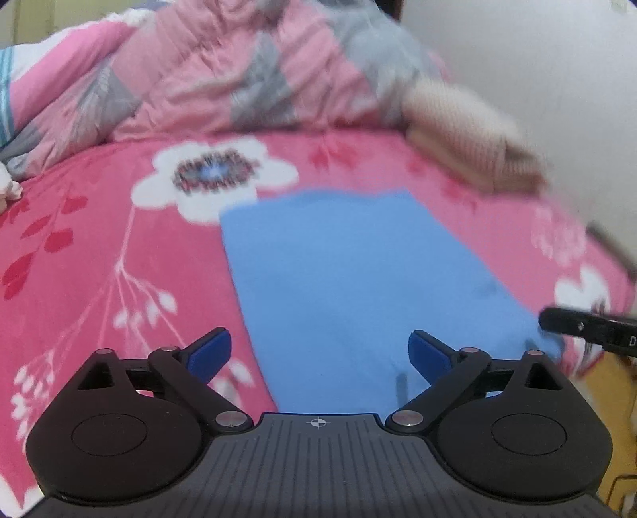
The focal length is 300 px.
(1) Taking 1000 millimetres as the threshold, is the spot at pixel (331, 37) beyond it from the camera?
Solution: no
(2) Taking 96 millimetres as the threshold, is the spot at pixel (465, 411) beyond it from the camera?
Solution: no
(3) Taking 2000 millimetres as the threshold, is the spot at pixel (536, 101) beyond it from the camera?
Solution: no
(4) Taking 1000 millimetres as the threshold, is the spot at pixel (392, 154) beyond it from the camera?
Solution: no
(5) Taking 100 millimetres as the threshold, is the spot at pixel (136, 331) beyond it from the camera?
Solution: yes
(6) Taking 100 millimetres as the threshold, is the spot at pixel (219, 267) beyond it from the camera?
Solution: yes
